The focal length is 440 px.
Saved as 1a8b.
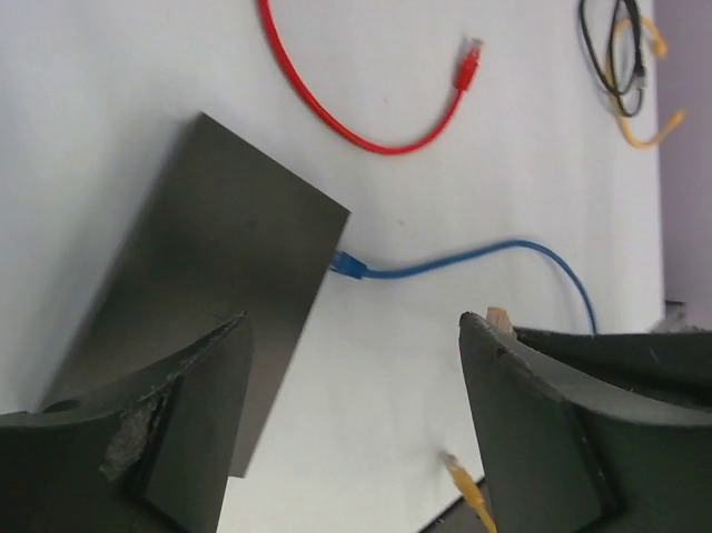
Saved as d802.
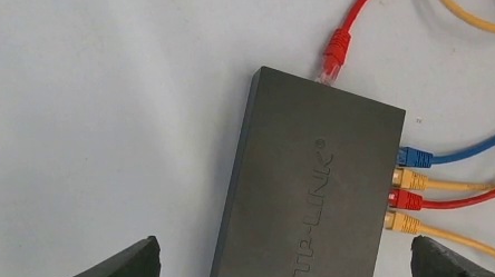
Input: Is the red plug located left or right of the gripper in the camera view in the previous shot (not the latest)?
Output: right
